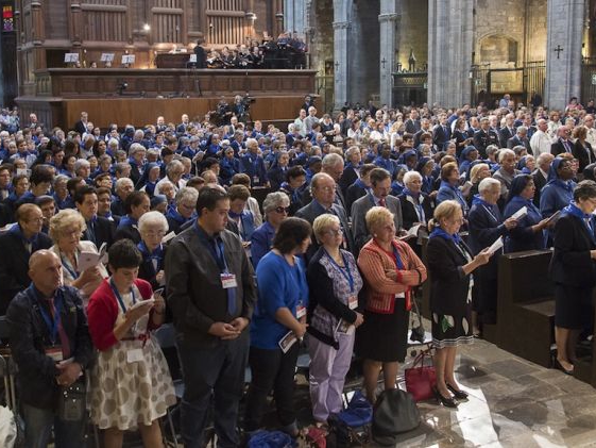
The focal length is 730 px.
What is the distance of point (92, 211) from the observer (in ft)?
21.7

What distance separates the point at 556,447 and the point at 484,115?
16652mm

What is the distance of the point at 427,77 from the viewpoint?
2938 cm

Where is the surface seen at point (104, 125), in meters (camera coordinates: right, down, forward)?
(-5.45, -2.78, 20.58)

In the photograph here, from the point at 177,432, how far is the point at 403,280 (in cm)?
204

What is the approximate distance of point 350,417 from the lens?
17.9 feet

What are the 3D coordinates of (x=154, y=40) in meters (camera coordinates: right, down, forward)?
(-4.80, -6.11, 24.47)

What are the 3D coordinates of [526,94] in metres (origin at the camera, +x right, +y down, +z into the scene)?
(9.02, -5.12, 29.20)

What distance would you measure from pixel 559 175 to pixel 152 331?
5221 millimetres

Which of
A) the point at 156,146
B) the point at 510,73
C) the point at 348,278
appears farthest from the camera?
the point at 510,73

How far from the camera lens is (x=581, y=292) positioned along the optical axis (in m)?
6.73

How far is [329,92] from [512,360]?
30824 millimetres

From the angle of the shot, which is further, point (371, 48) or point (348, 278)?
point (371, 48)

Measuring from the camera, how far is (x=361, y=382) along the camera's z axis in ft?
21.4

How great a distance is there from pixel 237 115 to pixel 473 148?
11686 millimetres

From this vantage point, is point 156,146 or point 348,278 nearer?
point 348,278

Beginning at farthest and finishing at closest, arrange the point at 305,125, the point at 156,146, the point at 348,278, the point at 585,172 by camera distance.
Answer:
the point at 305,125 → the point at 156,146 → the point at 585,172 → the point at 348,278

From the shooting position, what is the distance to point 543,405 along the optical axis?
6.17m

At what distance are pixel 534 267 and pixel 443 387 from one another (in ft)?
6.75

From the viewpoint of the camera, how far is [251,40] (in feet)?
82.3

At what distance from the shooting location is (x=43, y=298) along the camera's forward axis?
14.1 ft

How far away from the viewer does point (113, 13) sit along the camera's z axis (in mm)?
23800

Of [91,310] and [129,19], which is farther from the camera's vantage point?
[129,19]
